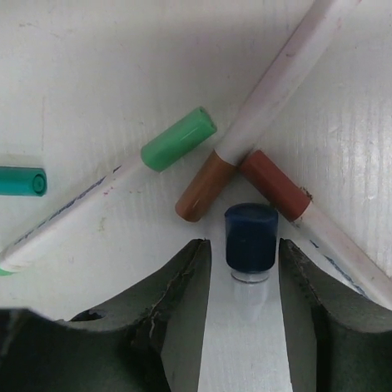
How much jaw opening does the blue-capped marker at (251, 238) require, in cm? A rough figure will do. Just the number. 2
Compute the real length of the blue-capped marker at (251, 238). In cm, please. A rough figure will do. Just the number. 3
